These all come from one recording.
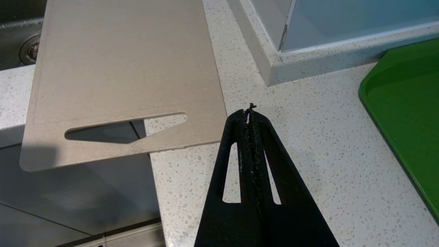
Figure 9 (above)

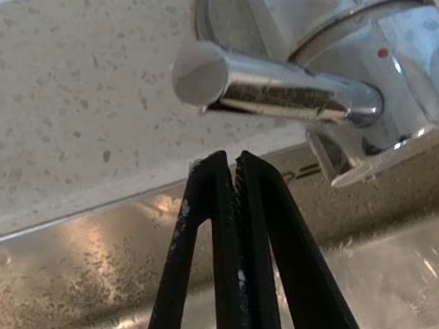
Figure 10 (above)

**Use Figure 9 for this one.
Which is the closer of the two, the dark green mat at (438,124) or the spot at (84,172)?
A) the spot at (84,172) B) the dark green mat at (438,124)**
B

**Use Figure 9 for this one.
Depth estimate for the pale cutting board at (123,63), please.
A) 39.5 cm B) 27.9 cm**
A

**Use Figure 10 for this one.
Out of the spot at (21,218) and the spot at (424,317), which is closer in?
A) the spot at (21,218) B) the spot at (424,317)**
A

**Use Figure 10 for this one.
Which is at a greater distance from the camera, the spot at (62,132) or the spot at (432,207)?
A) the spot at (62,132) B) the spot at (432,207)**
B

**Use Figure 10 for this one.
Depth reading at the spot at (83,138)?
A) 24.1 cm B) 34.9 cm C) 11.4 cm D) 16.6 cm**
A

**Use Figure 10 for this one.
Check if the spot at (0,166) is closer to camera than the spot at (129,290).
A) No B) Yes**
B

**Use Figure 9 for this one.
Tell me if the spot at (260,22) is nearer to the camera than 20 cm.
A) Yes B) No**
B

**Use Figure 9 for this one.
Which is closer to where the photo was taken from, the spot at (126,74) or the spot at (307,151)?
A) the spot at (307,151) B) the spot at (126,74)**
A

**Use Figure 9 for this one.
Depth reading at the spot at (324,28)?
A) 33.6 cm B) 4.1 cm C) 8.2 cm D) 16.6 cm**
A

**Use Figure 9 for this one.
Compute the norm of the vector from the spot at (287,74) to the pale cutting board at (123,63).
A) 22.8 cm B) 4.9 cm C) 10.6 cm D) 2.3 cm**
A

